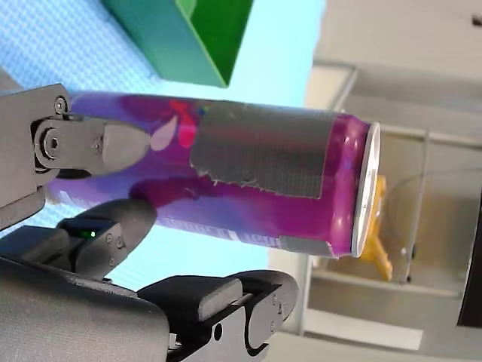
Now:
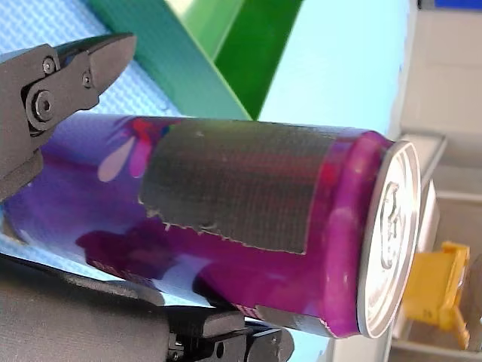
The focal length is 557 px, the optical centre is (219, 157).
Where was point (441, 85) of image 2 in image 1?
[353, 19]
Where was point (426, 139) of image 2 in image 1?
[337, 70]
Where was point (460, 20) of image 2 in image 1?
out of view
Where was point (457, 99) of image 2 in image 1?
[370, 33]
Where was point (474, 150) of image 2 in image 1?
[388, 82]
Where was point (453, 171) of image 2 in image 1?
[365, 101]
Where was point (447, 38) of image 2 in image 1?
out of view
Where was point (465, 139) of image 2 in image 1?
[377, 71]
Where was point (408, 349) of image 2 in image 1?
[328, 278]
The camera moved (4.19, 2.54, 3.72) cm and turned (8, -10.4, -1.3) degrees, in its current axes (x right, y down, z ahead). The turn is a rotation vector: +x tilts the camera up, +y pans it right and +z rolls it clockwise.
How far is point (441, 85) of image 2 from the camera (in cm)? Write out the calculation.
In image 1: (353, 19)
Lens distortion: too large to triangulate
Depth ≈ 168.6 cm
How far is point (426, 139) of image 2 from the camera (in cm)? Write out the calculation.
In image 1: (337, 70)
Lens distortion: too large to triangulate
Depth ≈ 167.1 cm
